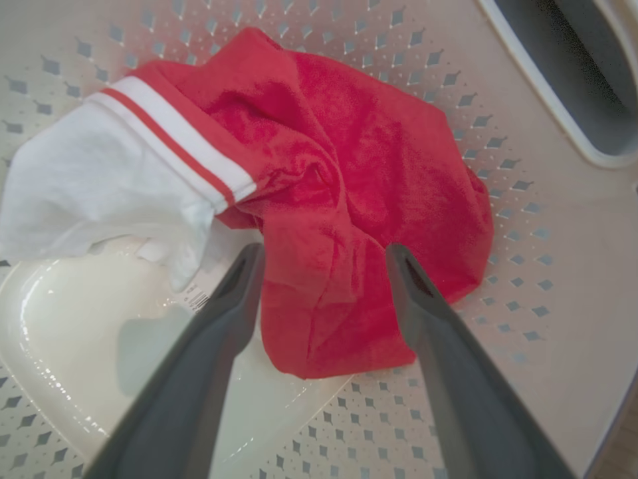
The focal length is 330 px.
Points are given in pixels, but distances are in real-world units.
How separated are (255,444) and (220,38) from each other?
9.10 inches

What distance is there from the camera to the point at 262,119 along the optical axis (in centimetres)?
13.6

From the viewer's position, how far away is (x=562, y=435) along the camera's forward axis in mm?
110

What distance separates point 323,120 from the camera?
0.15m

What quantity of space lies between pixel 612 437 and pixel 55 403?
0.26 meters

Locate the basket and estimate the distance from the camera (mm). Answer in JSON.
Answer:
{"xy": [545, 219], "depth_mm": 145}

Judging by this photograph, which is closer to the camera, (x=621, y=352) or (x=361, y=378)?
(x=621, y=352)

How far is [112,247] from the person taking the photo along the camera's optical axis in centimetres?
20.5

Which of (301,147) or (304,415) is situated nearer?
(301,147)

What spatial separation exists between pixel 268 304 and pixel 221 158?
0.07 metres

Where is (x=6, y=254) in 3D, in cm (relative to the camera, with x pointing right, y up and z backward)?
(-16.0, -0.8, -17.0)

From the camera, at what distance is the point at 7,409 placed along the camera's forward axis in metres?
0.17

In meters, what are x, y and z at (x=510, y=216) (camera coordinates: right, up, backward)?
(0.098, 0.012, -0.160)

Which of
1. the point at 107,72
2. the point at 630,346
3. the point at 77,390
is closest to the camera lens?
the point at 630,346

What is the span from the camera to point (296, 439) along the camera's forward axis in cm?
19.5

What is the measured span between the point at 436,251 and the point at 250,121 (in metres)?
0.11

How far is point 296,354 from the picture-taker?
0.559 ft

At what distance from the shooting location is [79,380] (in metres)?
0.20
